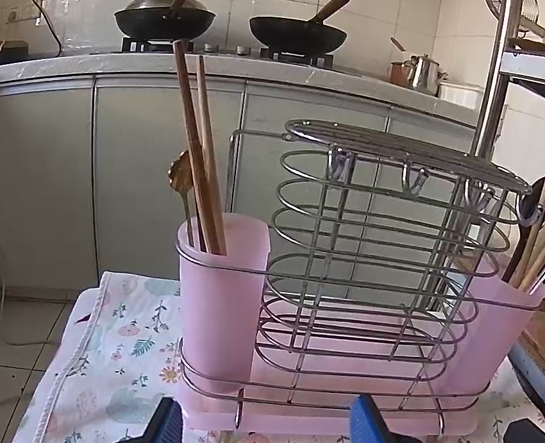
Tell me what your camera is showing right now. I see a metal wire rack with pink plastic holders on a patterned cloth, in front of a kitchen counter with pans on it.
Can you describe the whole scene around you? I'm in a kitchen, facing a metal wire rack with pink plastic utensil holders that stands on a floral cloth. Behind it is a curved counter with pale cabinet doors below, and two dark pans and a metal pot on top. The wall behind the counter is tiled, and the tips of my gripper show at the bottom edge of the view.
How much distance separates the camera from the gold-headed utensil near x=179, y=177? Use millimetres. 239
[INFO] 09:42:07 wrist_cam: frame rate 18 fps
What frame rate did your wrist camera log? 18 fps
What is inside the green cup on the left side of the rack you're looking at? That cup is pink, not green, and it holds long wooden sticks and a gold-headed utensil.
